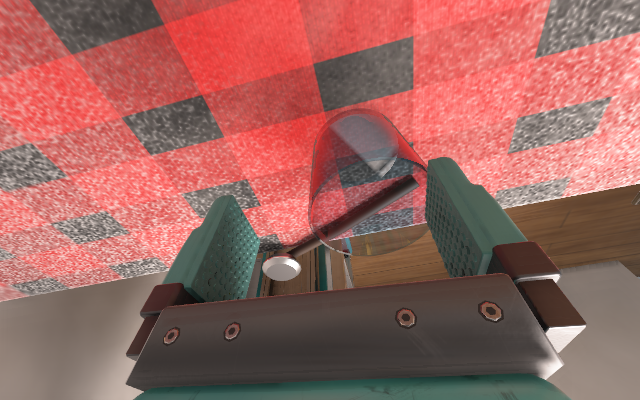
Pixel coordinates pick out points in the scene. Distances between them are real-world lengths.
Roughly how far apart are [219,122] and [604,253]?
2.38 metres

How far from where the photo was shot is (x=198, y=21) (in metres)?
0.17

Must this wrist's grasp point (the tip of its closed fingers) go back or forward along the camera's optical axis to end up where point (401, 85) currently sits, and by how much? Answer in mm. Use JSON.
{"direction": "forward", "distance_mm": 70}

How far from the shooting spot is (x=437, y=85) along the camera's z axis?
20.2cm

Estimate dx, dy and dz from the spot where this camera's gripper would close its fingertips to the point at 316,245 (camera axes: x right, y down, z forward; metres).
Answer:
(-0.010, 0.053, 0.175)

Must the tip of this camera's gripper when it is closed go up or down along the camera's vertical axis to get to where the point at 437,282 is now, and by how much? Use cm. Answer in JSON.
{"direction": "down", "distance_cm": 1.7}

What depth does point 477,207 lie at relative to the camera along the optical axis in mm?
83

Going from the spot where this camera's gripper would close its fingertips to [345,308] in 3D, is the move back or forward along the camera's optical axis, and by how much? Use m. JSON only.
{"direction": "back", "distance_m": 0.069}

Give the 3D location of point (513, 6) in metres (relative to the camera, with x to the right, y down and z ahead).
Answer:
(0.132, -0.132, 0.170)

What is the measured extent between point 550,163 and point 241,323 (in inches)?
12.84

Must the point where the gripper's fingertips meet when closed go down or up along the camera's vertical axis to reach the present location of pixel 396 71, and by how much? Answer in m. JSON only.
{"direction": "up", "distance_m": 0.103}

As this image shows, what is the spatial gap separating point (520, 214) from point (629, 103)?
138.5cm

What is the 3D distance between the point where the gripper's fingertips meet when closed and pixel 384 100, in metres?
0.12

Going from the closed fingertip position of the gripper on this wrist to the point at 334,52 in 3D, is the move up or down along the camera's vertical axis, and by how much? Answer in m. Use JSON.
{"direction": "up", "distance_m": 0.112}

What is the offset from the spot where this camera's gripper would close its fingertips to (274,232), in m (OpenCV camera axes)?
(-0.062, 0.037, 0.176)

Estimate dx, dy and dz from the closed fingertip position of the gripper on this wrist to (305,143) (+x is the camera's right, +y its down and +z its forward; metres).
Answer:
(-0.020, -0.056, 0.100)

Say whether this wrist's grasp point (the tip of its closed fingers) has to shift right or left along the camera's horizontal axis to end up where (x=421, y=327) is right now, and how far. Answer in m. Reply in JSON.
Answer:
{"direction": "right", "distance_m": 0.016}

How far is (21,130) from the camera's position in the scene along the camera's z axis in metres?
0.21

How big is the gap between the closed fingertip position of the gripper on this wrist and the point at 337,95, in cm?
11.5

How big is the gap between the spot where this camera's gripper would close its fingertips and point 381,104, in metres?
0.12
